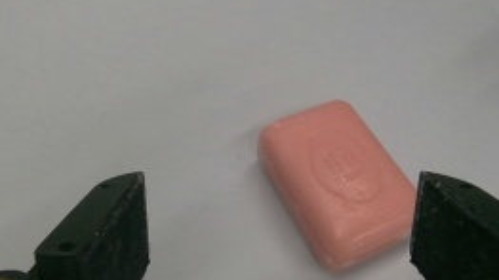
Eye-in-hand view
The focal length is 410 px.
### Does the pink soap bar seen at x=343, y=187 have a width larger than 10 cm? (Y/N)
N.

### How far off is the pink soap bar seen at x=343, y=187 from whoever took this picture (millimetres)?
Around 186 mm.

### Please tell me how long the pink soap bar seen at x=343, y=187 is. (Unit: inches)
Around 3.0 in.

